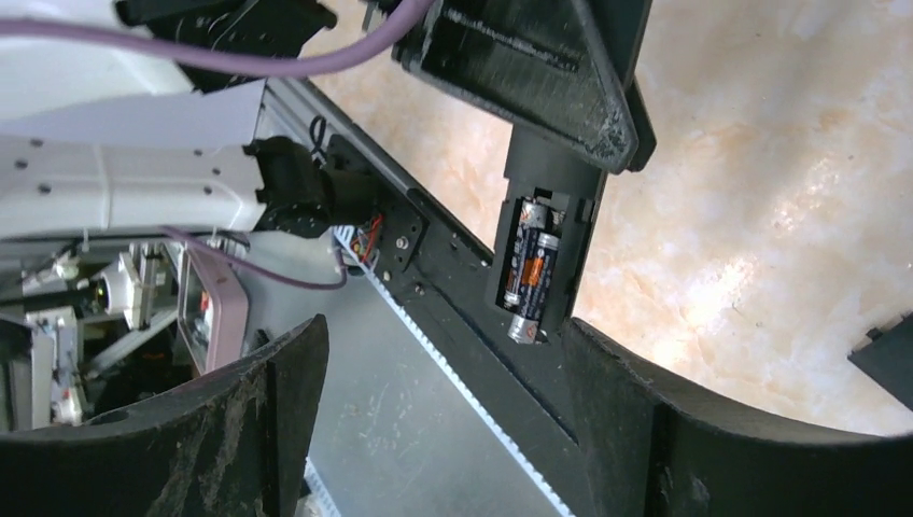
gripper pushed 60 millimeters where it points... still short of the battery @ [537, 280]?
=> no
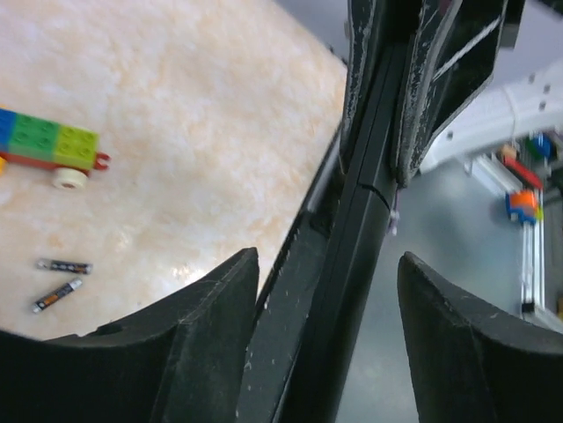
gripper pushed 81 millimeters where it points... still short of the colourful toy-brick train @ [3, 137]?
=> yes
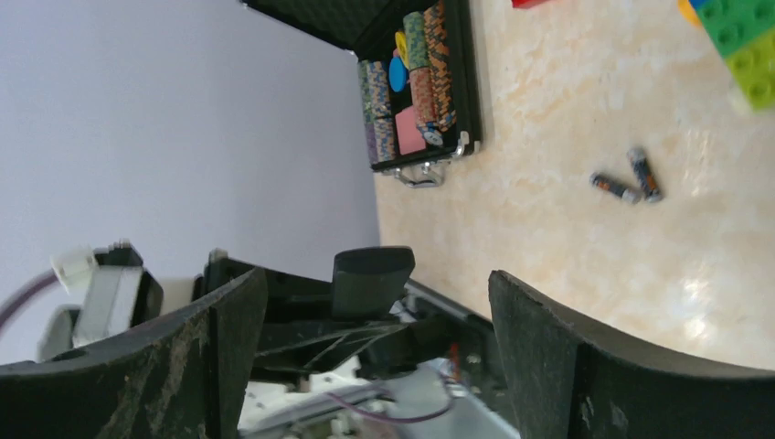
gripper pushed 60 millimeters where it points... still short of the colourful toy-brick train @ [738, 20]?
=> yes
